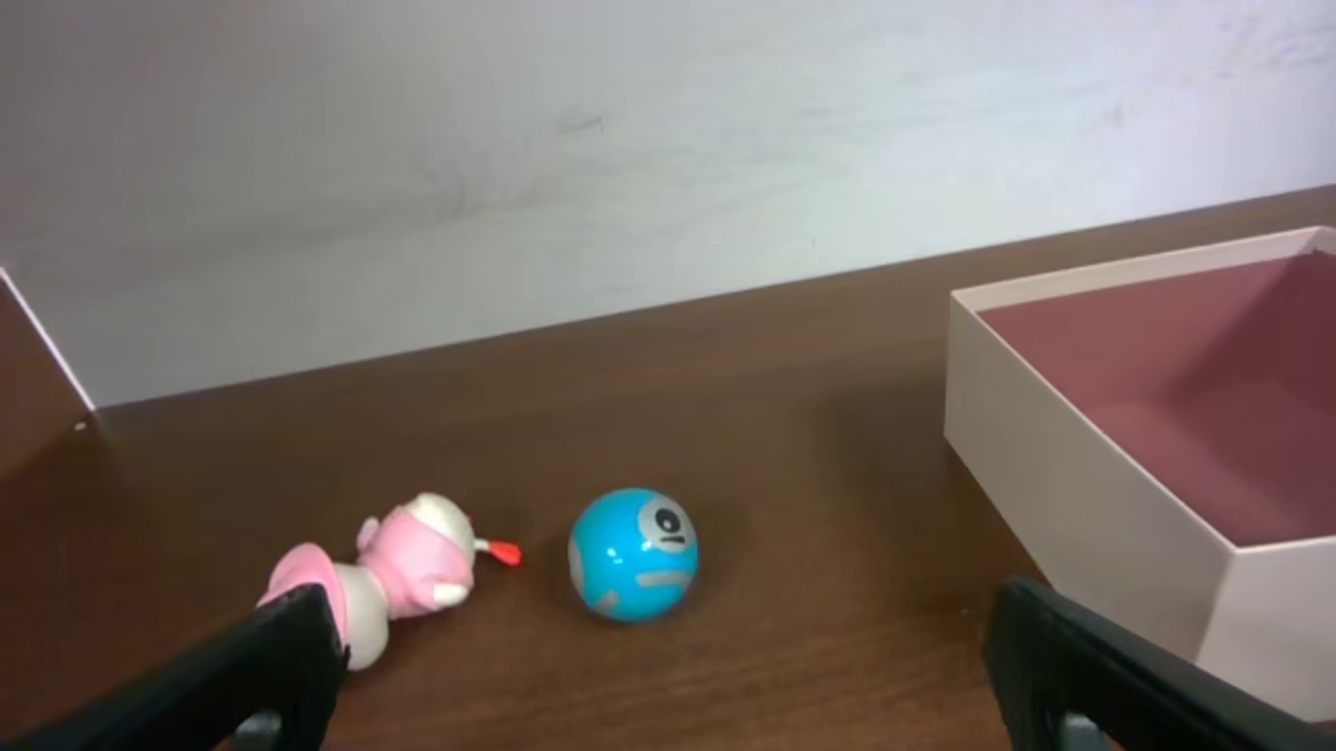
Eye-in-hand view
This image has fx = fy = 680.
If image x increased to the left instead, would the x of the blue ball near (633, 551) minus the x of the pink toy near (410, 576) be positive or negative? Negative
Which side of centre would the pink toy near (410, 576) appear on in a copy of this photo wrongly mirrored left-to-right once, right or left? Right
